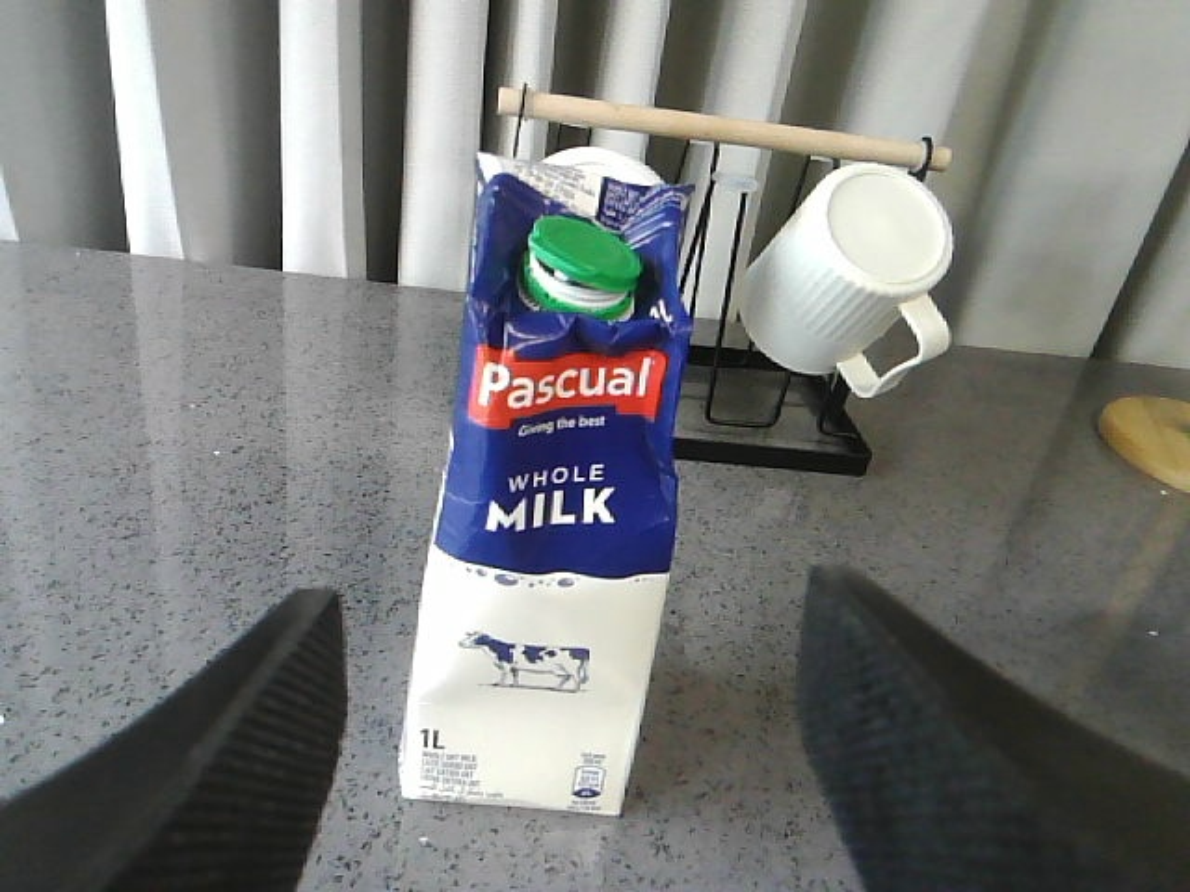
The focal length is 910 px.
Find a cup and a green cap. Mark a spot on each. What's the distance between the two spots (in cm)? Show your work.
Cup: pixel (858, 261), depth ≈ 43.7 cm
Green cap: pixel (571, 246), depth ≈ 22.8 cm
Difference across the image ≈ 13.4 cm
Depth difference = 43.7 − 22.8 = 20.9 cm
Total distance = √(difference across the image² + depth difference²) = √(13.4² + 20.9²) = 24.8 cm
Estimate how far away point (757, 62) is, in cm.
59.3
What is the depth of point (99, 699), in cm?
32.4
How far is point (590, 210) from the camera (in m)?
0.262
